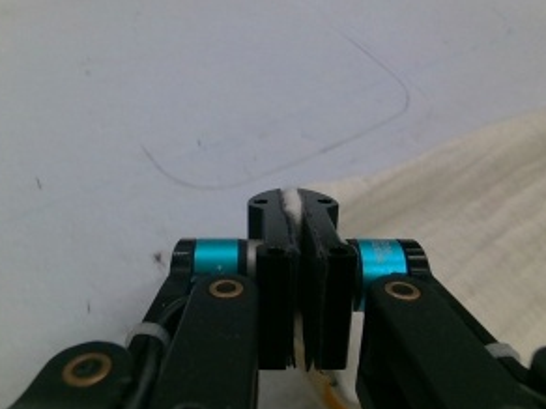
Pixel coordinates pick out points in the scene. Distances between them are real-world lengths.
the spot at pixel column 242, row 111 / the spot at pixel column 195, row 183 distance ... 0.051 m
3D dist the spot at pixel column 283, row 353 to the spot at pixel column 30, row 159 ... 0.133 m
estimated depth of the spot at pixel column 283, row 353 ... 0.082 m
